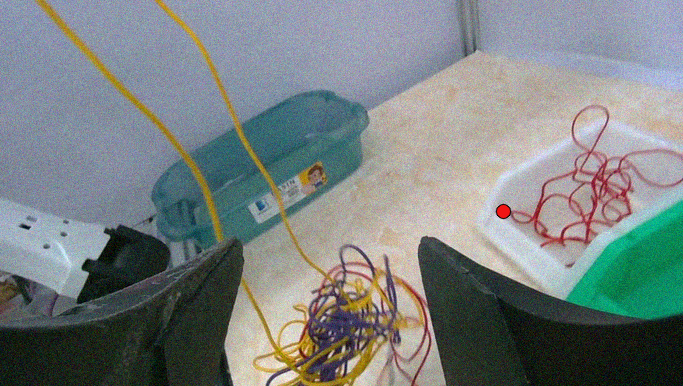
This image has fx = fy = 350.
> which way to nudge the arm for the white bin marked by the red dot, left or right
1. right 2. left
1.
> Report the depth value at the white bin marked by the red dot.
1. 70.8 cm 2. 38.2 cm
2.
